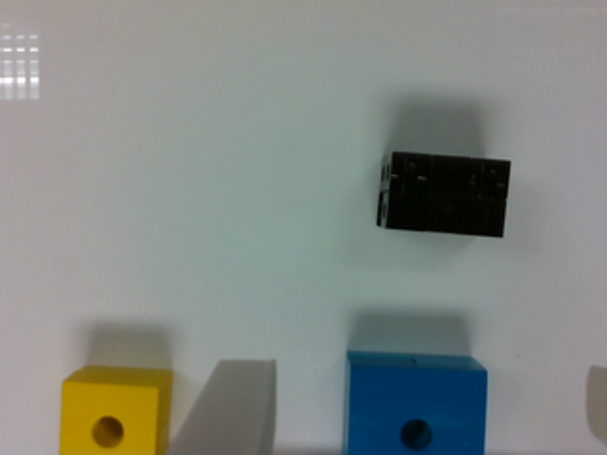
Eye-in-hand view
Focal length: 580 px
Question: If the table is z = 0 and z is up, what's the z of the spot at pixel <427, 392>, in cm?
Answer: It's 3.0 centimetres up.

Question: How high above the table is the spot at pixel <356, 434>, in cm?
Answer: It's 3.1 centimetres up.

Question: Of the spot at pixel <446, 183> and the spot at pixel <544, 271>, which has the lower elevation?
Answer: It's the spot at pixel <544, 271>.

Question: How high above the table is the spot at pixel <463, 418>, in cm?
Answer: Its height is 3.0 centimetres.

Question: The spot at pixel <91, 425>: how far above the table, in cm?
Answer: It's 2.7 centimetres up.

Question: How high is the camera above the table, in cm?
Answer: It's 32.3 centimetres up.

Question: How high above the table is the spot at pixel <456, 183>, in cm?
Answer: It's 3.5 centimetres up.

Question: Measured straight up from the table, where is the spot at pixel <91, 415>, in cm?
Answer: Its height is 2.8 centimetres.

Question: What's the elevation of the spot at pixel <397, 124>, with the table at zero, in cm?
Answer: Its height is 0.0 centimetres.

